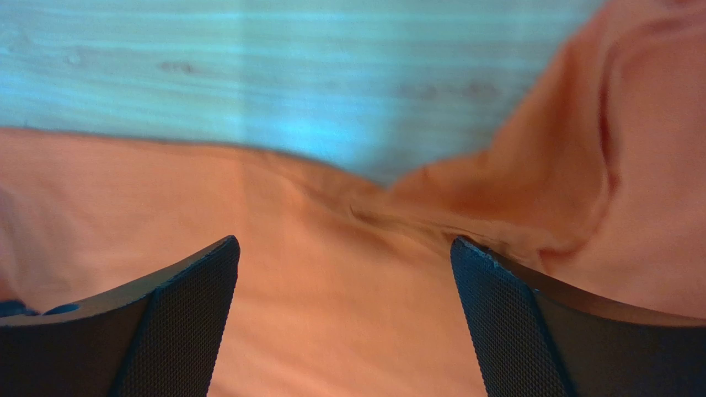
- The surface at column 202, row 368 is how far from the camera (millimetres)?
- About 110 mm.
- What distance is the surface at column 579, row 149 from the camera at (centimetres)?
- About 13.4 cm.
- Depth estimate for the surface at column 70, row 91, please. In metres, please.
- About 0.222 m.
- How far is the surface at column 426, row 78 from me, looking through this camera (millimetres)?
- About 146 mm.
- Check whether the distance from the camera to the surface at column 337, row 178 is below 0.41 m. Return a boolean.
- True
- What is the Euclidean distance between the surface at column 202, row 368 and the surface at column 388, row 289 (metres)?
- About 0.096 m.
